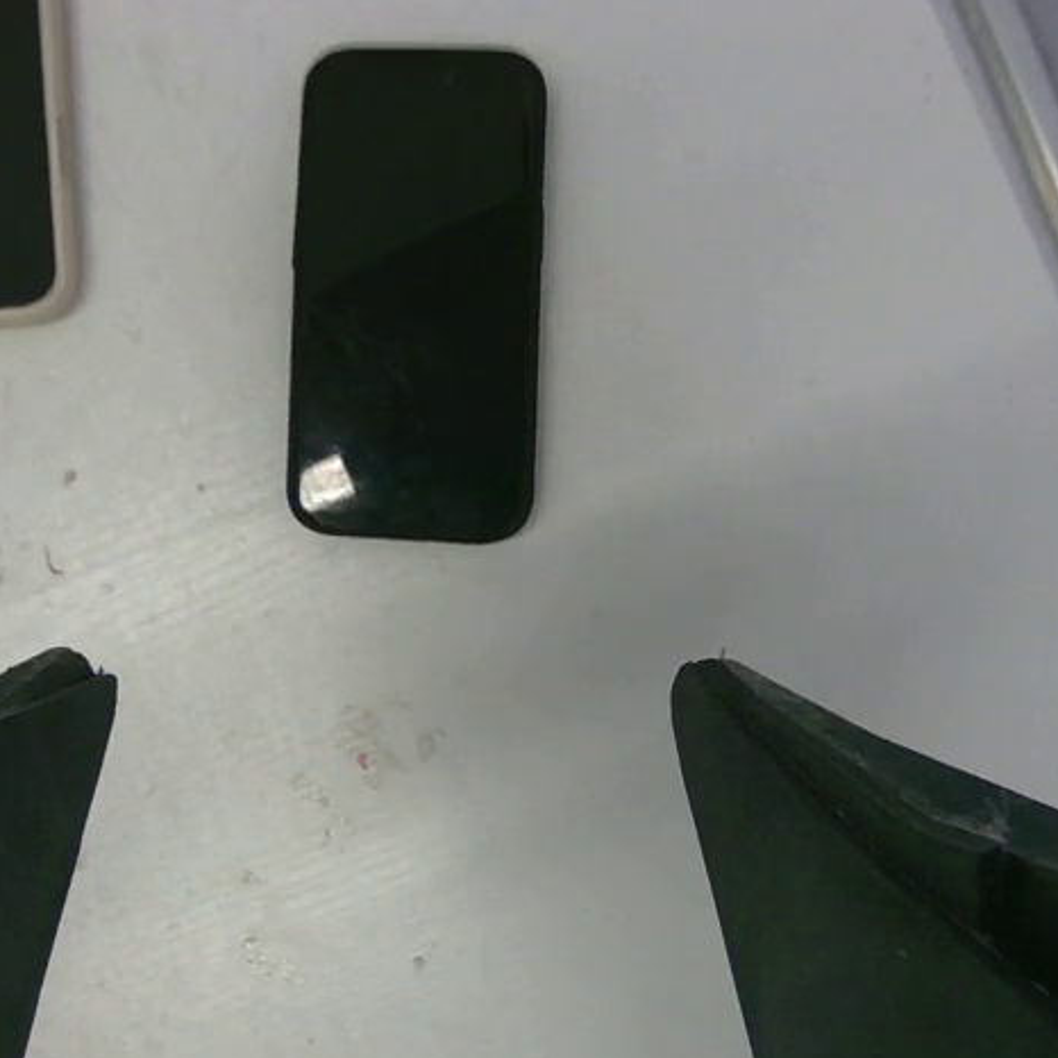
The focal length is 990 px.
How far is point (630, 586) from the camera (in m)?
0.314
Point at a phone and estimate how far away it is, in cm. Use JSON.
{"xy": [423, 119], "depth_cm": 30.3}
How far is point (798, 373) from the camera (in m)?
0.311
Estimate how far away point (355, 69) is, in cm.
30.3
